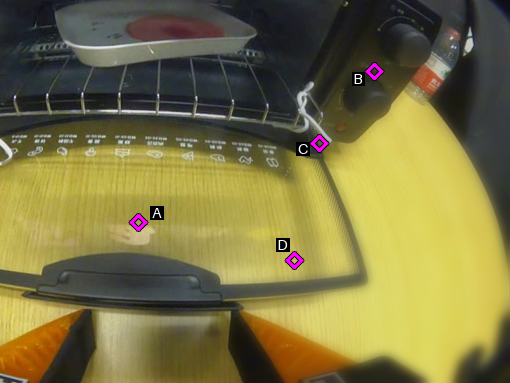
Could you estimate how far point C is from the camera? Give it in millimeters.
265 mm
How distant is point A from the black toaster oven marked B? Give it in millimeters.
207 mm
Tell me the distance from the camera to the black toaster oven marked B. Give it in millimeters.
176 mm
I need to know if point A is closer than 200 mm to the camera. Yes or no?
Yes
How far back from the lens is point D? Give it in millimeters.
175 mm
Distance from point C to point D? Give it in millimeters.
141 mm
